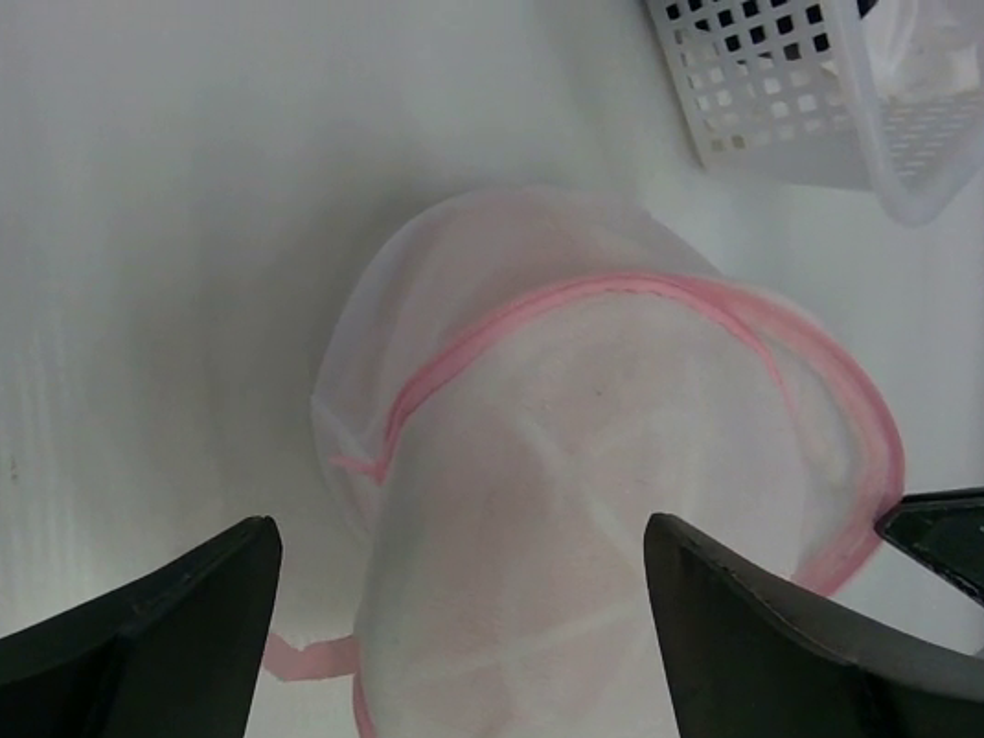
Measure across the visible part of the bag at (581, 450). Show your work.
True size ≈ 15.1 cm
Edges: (355, 701), (733, 283)
Size in pixels = √((733 - 355)² + (701 - 283)²) = 564 px
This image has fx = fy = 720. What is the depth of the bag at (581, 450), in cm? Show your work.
Distance = focal length · true size / size in pixels = 720 · 15.1 / 564 = 19.3 cm
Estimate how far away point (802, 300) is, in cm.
43.3
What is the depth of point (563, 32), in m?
0.307
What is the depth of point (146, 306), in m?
0.220
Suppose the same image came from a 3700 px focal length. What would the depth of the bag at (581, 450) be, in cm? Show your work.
Distance = focal length · true size / size in pixels = 3700 · 15.1 / 564 = 99.1 cm
